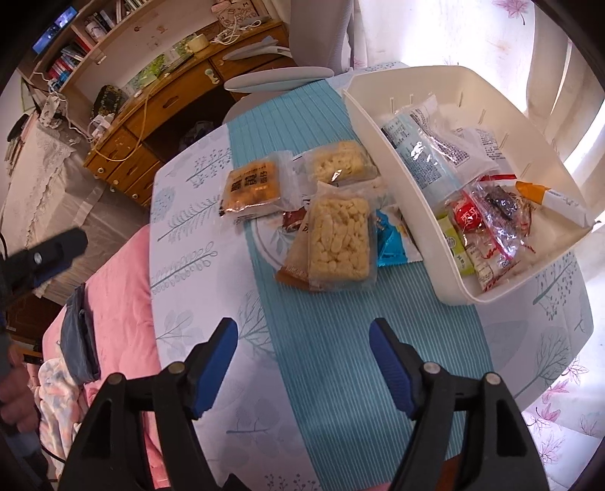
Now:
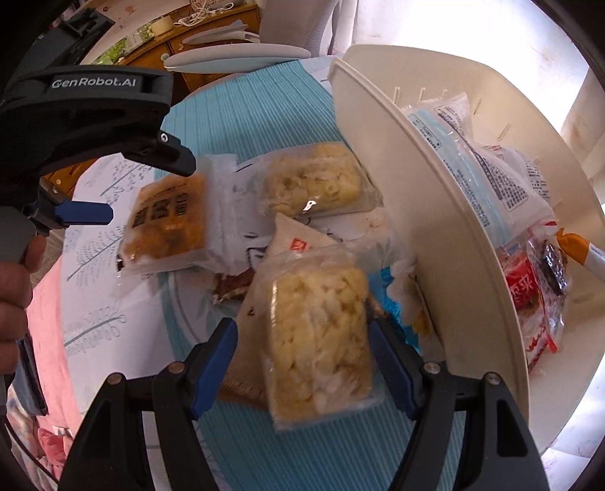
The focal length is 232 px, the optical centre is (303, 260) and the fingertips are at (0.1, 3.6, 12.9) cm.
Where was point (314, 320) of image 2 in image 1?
[333, 219]
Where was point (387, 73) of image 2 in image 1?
[382, 90]
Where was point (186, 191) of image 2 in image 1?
[265, 170]
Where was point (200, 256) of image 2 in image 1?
[277, 202]
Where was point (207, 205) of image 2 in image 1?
[279, 177]
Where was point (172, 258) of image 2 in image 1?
[260, 204]
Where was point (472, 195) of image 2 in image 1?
[427, 162]
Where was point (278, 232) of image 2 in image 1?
[319, 189]
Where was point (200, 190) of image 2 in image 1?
[273, 169]
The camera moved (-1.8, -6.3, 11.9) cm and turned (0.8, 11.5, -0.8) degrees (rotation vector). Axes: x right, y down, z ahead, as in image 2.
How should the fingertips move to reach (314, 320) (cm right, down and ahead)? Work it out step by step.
Match in image 1: (333, 219)
Lens distortion: small
Corrected for the turn = (333, 219) rotated by (-0.8, -11.5, 0.8) degrees = (287, 223)
Parallax in y = 223 - 320 = -97 px
Pixels from centre = 223 - 260 = -37 px
Depth = (focal length * move down - pixels from centre * move ahead) / parallax = (232 * (-6.3) - (-37) * 11.9) / (-97) = (-1461.6 - (-440.3)) / (-97) = -1021.3 / (-97) = 10.5 cm
Right of the camera = (x - centre x) * depth / focal length = (314 - 303) * 10.5 / 232 = 0.5 cm
Down from the camera = (y - centre y) * depth / focal length = (320 - 260) * 10.5 / 232 = 2.7 cm
From the fingertips = (right, down, depth) - fingertips = (0.5, 2.7, 10.5) - (0.1, 3.6, 12.9) = (0.4, -0.9, -2.4) cm
Between the fingers? maybe
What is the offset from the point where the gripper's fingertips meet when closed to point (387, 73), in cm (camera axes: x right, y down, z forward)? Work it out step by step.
Match in image 1: (382, 90)
Lens distortion: too large to triangulate
Depth: about 16.4 cm
Right of the camera: about 8.4 cm
Down from the camera: about -18.7 cm
From the fingertips = (right, down, depth) - fingertips = (8.4, -18.7, 16.4) - (0.1, 3.6, 12.9) = (8.3, -22.3, 3.5) cm
Between the fingers? no
